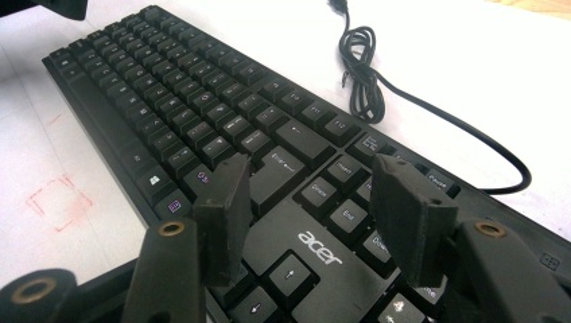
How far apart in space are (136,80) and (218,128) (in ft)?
0.318

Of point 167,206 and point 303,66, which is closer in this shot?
point 167,206

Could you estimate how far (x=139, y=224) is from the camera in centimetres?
17.0

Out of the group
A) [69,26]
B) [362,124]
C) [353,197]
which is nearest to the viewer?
[353,197]

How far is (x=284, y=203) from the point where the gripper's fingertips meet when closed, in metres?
0.040

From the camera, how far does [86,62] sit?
257mm

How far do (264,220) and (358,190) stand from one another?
48 millimetres

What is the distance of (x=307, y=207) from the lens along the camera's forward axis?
14.5cm

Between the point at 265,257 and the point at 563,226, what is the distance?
0.148 meters

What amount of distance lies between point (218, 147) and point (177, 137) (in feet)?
0.102

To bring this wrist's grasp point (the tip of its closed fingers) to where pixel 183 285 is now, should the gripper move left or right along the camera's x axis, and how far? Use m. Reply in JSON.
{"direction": "left", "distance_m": 0.027}

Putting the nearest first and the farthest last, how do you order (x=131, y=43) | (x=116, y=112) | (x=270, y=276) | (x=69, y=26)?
(x=270, y=276) → (x=116, y=112) → (x=131, y=43) → (x=69, y=26)

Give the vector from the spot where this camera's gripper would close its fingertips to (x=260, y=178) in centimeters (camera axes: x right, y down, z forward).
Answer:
(-2.2, 0.3, 4.3)

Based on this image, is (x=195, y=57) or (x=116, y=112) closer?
(x=116, y=112)

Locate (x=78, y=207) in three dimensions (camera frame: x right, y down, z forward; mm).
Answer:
(-129, 30, 182)

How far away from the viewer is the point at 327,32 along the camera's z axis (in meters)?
0.282

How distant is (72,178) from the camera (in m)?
0.199

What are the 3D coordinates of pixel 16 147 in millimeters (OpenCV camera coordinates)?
(-208, -11, 225)

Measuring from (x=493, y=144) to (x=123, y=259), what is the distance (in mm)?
192

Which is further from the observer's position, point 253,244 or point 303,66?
point 303,66

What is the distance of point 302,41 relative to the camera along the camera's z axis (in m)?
0.278

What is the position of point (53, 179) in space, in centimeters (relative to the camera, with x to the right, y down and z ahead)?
(-16.0, 1.3, 20.0)

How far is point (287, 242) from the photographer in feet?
0.446

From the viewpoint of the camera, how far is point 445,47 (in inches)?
9.80

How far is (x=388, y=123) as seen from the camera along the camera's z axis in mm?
198

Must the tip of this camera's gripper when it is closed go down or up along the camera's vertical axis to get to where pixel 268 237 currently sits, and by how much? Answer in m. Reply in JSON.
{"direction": "down", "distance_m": 0.030}

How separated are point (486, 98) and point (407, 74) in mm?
58
